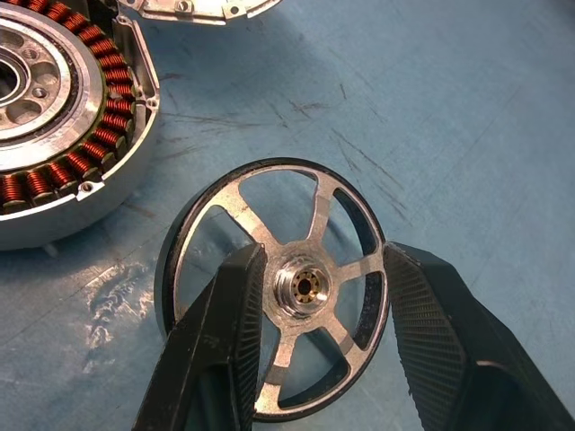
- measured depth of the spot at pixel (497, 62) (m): 0.263
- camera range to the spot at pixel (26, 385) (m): 0.104
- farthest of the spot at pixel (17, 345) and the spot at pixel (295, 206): spot at pixel (295, 206)
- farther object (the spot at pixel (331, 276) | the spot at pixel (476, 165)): spot at pixel (476, 165)
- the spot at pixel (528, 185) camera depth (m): 0.228
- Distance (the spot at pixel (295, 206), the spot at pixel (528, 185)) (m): 0.170
